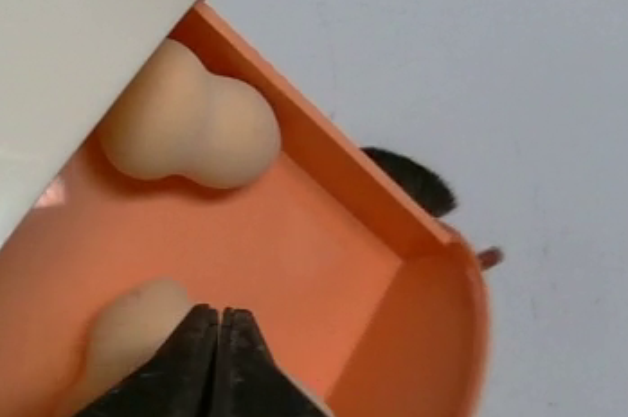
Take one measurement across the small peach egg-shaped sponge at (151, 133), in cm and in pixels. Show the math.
Real size ≈ 3.6 cm
Opposite edges: (124, 172), (203, 64)
Size in the image = √((203 − 124)² + (172 − 64)²) = 134 px
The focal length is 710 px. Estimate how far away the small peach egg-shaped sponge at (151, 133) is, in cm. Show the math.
Depth = focal length × real size ÷ size in the image = 710 × 3.6 ÷ 134 = 19.1 cm
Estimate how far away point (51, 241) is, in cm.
20.3
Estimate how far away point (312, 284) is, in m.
0.243
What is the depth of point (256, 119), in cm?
20.4
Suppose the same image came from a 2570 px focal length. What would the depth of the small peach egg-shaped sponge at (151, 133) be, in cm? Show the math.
Depth = focal length × real size ÷ size in the image = 2570 × 3.6 ÷ 134 = 69.0 cm
